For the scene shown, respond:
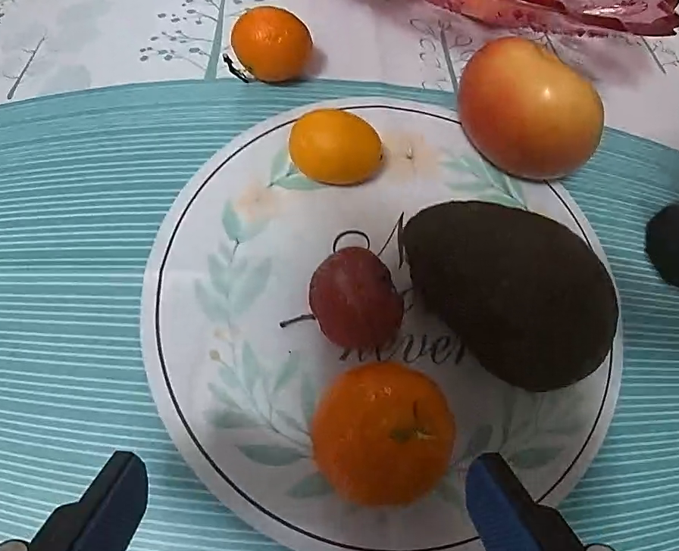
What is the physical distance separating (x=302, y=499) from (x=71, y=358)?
104 millimetres

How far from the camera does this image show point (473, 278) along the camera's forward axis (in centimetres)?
14.1

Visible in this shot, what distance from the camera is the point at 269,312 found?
0.173 metres

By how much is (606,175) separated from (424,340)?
0.147 metres

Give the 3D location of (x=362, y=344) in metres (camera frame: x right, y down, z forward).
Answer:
(0.008, 0.022, 0.150)

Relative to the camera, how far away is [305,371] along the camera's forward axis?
0.165 m

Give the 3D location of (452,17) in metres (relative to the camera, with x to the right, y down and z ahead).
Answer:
(0.075, -0.169, 0.263)

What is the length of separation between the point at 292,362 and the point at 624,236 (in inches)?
6.90

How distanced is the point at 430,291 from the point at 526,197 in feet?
0.285

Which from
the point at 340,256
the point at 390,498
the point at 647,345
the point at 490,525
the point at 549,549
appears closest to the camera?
the point at 549,549

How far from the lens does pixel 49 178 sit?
0.192m

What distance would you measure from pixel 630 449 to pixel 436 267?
0.396ft

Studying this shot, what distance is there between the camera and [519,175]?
198 millimetres

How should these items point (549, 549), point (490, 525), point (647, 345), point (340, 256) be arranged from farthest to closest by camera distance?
1. point (647, 345)
2. point (340, 256)
3. point (490, 525)
4. point (549, 549)

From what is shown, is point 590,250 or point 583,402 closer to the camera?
point 590,250

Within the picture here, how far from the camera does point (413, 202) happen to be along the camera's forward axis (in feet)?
0.652

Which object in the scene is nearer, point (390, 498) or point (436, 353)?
point (390, 498)

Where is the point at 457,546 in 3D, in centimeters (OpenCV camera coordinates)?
(4.5, 9.6, 14.4)

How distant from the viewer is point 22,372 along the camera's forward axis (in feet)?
0.505

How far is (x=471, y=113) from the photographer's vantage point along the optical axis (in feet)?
0.624

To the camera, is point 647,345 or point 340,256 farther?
point 647,345

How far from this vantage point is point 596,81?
255 millimetres

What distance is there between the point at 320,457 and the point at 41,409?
11.2cm
